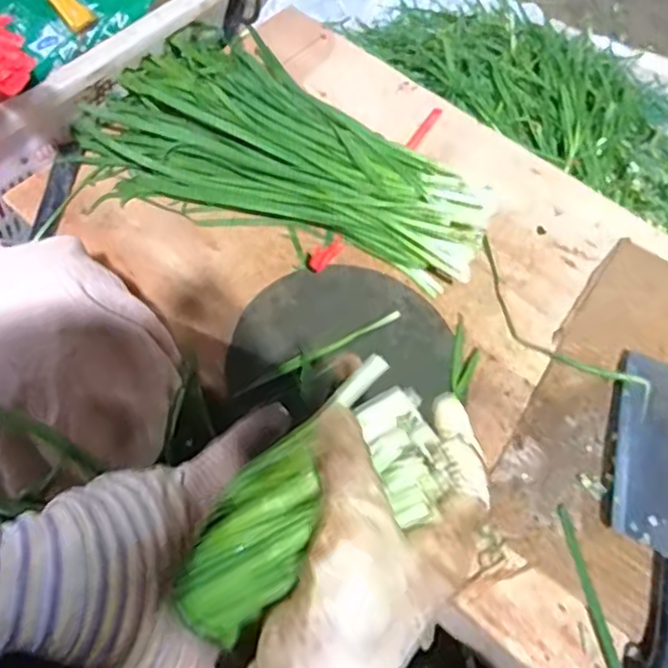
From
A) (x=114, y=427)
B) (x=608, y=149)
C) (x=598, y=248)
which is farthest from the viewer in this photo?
(x=608, y=149)

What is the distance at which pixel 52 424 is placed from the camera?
381 millimetres

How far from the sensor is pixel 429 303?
622mm

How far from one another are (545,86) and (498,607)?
680mm

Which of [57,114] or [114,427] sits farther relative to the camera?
[57,114]

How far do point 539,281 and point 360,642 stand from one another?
0.476 meters

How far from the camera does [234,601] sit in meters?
0.295

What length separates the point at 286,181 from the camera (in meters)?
0.609

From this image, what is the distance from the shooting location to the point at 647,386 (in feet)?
1.944

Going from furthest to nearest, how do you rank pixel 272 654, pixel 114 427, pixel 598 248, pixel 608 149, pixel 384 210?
pixel 608 149, pixel 598 248, pixel 384 210, pixel 114 427, pixel 272 654

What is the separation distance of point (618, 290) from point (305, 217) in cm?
31.7

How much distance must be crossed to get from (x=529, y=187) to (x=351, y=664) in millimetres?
574

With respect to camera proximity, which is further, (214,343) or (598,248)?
(598,248)

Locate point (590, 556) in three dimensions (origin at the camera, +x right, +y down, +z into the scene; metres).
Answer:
(0.194, 0.165, 0.542)

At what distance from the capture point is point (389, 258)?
0.617 metres

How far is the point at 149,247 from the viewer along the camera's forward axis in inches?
23.50

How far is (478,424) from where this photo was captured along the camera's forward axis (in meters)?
0.587

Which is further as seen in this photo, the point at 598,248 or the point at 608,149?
the point at 608,149

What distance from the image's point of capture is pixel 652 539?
0.539m

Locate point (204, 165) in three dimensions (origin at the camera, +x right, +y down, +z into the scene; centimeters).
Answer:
(-13.3, -17.4, 61.3)

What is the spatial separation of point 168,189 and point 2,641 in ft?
1.474

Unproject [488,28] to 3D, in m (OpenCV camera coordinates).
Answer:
(0.232, -0.471, 0.942)

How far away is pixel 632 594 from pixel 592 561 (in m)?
0.031
